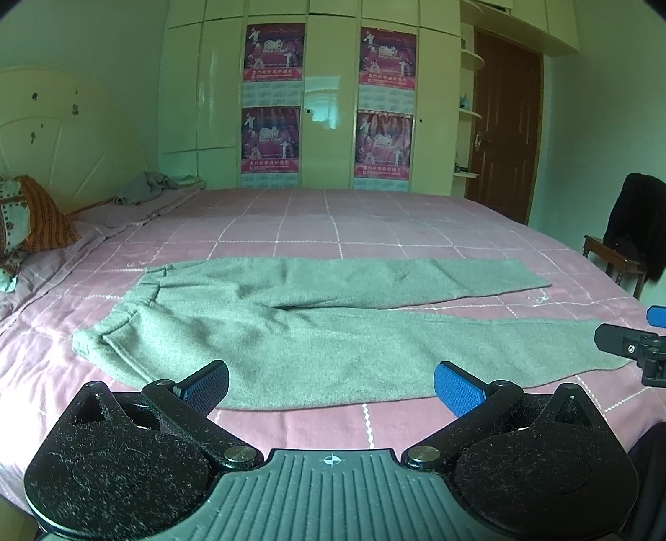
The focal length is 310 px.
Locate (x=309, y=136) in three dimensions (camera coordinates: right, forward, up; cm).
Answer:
(-16.6, 210.1, 95.5)

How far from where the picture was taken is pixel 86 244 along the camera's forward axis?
0.73 metres

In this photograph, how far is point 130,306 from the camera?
0.44 m

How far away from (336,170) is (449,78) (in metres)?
1.19

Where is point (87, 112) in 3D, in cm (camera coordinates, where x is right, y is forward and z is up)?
(-120.2, 104.9, 81.0)

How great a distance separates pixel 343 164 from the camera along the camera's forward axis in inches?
86.59

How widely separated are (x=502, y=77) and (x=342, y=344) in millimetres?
3303

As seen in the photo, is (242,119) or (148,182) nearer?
(148,182)

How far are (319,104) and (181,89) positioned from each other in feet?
3.38

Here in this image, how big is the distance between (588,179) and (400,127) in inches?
74.76

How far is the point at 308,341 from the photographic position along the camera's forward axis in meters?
0.41

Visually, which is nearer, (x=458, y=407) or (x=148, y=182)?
(x=458, y=407)

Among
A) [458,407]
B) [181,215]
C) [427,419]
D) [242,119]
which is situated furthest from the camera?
[242,119]

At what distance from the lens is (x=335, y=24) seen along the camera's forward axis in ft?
5.83

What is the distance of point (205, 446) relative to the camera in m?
0.06

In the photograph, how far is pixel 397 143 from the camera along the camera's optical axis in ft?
7.14

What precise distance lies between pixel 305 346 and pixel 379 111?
2.12 m

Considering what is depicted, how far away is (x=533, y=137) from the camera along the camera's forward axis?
2.64 meters

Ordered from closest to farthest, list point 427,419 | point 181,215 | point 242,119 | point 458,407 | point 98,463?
point 98,463
point 458,407
point 427,419
point 181,215
point 242,119

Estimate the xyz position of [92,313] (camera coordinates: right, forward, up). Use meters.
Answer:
(-0.444, 0.453, -0.072)

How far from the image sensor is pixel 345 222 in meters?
0.96

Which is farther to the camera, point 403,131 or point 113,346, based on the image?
point 403,131

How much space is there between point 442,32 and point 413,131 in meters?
0.92
